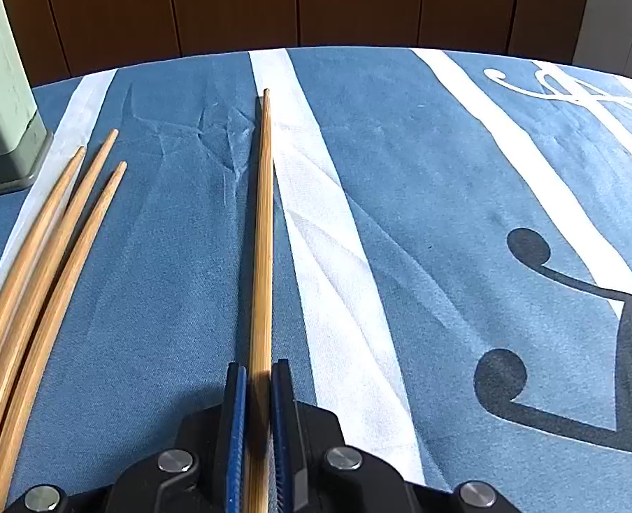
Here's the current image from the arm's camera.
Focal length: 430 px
In this image, the depth of the spot at pixel column 69, row 182 is roughly 7.4 in.
Going straight from the spot at pixel column 15, row 15 to the spot at pixel column 299, row 391 covers 56.4 in.
The depth at the spot at pixel column 15, row 15 is 36.5 in.
